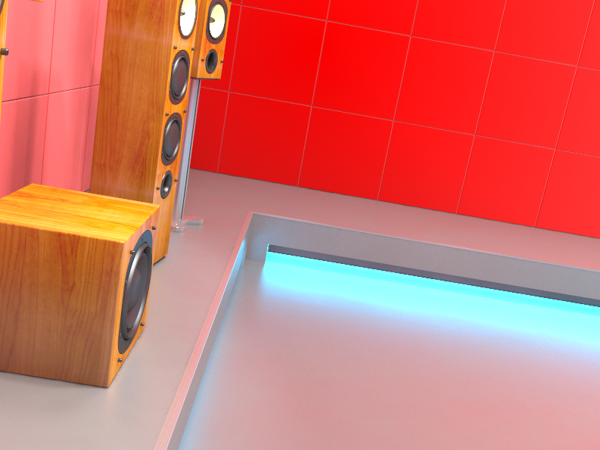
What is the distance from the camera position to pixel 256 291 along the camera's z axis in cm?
301

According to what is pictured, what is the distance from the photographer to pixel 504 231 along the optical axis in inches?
154

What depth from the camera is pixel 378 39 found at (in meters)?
3.89

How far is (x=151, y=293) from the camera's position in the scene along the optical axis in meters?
2.15

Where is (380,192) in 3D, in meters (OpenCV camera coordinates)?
(0.50, -0.20, 4.13)

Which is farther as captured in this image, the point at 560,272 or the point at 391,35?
the point at 391,35

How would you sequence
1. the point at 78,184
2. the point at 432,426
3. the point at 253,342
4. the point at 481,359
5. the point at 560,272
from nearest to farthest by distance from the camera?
the point at 432,426
the point at 253,342
the point at 481,359
the point at 78,184
the point at 560,272

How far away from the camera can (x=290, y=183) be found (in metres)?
4.12

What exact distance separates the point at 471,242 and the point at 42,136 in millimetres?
2156

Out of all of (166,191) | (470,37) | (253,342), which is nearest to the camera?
(166,191)

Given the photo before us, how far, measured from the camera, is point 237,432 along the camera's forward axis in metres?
1.93

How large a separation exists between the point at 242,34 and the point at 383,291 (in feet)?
5.67

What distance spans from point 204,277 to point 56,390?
888 mm

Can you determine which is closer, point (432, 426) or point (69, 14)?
point (432, 426)

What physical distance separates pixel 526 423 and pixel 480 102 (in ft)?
7.32

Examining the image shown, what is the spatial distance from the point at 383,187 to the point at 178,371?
8.58 feet

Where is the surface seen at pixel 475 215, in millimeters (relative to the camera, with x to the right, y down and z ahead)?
(1092, -57, 4152)

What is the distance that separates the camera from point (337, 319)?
2860mm

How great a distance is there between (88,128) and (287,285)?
116 cm

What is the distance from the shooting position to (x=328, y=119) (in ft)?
13.2

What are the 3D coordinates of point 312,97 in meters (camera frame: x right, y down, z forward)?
(0.08, -0.76, 3.99)

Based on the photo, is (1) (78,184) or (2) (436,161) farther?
(2) (436,161)

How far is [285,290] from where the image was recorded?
3092mm
